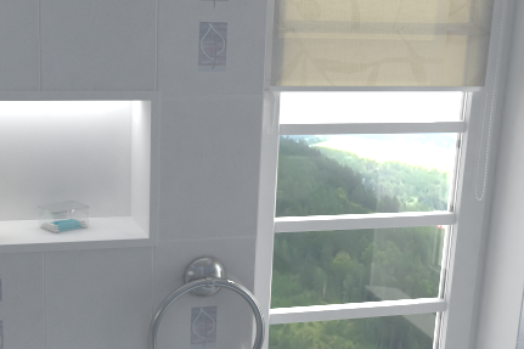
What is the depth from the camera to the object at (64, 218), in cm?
252.6
